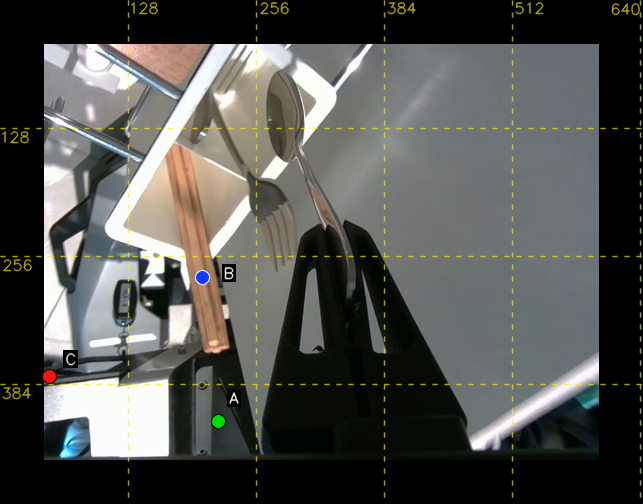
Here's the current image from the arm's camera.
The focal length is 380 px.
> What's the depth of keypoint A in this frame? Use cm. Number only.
41.2
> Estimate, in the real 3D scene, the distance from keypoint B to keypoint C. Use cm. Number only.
25.1
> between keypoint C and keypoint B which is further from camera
keypoint C
